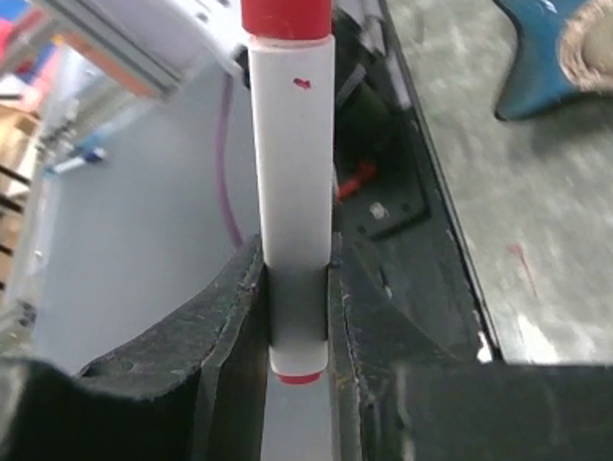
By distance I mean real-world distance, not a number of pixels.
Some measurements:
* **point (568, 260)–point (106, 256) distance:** 51.0 centimeters
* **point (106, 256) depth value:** 72.1 centimeters
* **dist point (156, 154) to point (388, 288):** 40.3 centimeters
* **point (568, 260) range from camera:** 39.4 centimeters
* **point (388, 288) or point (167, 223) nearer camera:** point (388, 288)
